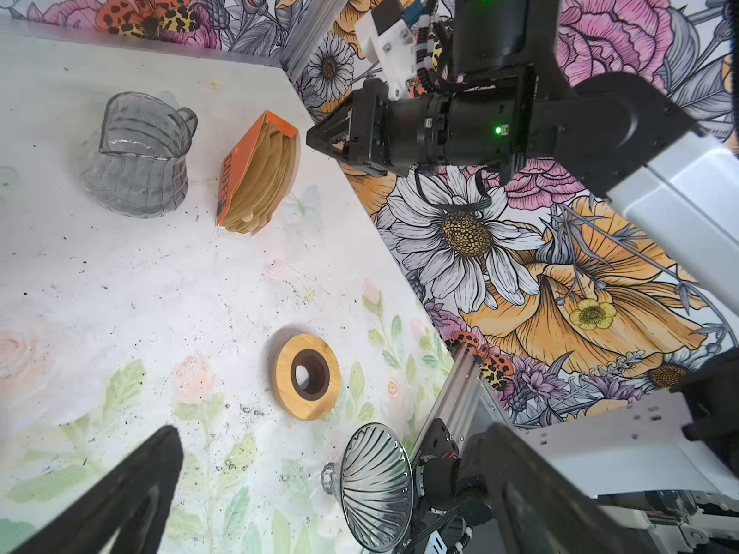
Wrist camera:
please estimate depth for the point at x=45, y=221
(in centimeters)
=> 27.1 cm
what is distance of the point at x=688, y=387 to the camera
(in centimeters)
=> 30.4 cm
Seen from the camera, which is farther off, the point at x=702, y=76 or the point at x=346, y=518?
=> The point at x=702, y=76
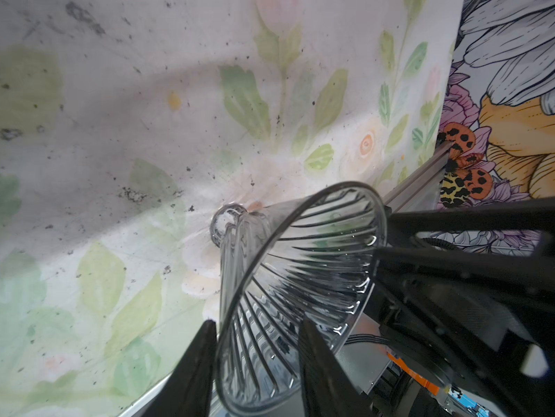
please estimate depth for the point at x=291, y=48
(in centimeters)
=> 15.6 cm
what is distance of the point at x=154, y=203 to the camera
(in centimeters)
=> 12.8 cm
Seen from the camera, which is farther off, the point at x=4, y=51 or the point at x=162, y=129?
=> The point at x=162, y=129
